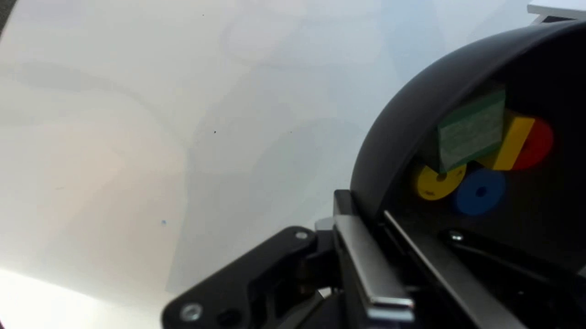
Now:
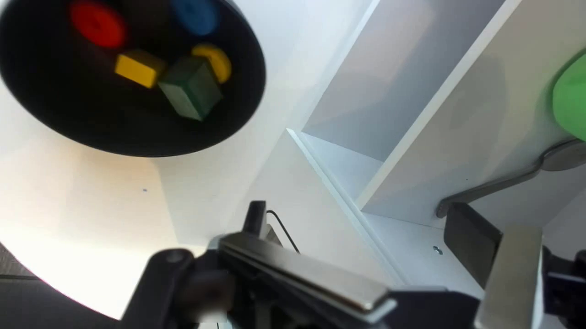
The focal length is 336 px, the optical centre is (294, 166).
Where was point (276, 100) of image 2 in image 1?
[318, 169]
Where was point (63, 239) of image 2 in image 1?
[47, 260]
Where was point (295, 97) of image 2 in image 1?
[334, 172]
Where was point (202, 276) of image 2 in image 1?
on the gripper
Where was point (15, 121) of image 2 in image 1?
[83, 119]
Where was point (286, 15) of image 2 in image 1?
[356, 101]
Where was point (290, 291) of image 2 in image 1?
on the gripper
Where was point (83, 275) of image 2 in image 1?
[39, 312]
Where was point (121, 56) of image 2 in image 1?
moved
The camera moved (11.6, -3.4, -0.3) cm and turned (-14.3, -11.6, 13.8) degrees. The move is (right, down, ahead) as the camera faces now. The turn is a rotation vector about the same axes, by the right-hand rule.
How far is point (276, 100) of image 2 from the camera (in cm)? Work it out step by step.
Same point in image 1: (318, 169)
Lens distortion: small
Corrected for the turn = (318, 169) rotated by (14.3, 11.6, -13.8) degrees = (379, 68)
Disparity in x = 379 − 276 = 103 px
Pixels from centre = 379 − 294 = 85 px
Depth = (focal length × move right − pixels from centre × move ahead) / disparity = (336 × 11.6 − 85 × (-0.3)) / 103 = (3897.6 − (-25.5)) / 103 = 3923.1 / 103 = 38.1 cm
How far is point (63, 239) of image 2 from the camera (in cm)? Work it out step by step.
Same point in image 1: (47, 260)
Lens distortion: small
Corrected for the turn = (47, 260) rotated by (14.3, 11.6, -13.8) degrees = (163, 209)
Disparity in x = 163 − 63 = 100 px
Pixels from centre = 163 − 294 = -131 px
Depth = (focal length × move right − pixels from centre × move ahead) / disparity = (336 × 11.6 − (-131) × (-0.3)) / 100 = (3897.6 − 39.3) / 100 = 3858.3 / 100 = 38.6 cm
